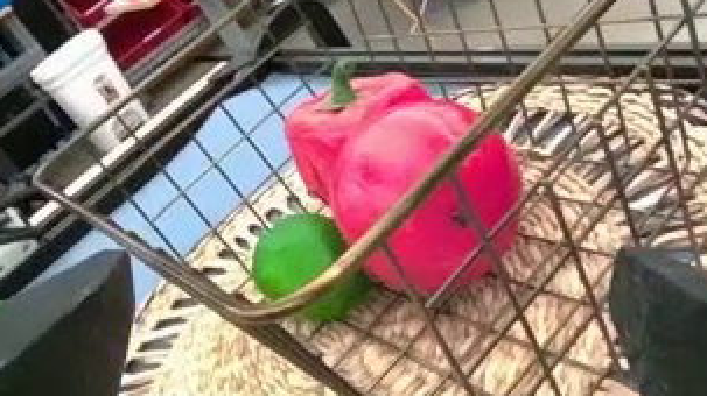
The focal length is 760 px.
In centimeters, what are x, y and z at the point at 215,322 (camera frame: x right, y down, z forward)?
(-7.7, 6.9, 42.0)

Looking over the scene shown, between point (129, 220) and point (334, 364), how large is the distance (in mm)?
350

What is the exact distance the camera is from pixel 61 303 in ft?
0.274

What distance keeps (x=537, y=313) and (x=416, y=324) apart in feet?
0.185

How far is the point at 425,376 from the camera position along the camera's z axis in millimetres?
312

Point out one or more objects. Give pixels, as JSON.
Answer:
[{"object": "basket", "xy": [446, 336]}]

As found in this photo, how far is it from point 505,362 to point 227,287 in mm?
204

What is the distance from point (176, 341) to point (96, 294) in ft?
1.166

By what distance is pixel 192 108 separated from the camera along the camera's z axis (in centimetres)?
74.8

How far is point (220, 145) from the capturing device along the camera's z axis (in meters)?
0.656

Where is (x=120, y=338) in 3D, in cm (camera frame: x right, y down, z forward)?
(-3.1, 1.9, 9.9)

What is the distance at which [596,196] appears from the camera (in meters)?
0.343

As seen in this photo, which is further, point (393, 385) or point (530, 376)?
point (393, 385)

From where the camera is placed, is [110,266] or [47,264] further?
[47,264]

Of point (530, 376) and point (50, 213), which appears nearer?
point (530, 376)

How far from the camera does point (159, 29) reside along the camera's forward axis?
382.2cm

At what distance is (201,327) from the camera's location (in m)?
0.424

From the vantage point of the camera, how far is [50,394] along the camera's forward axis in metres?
0.079
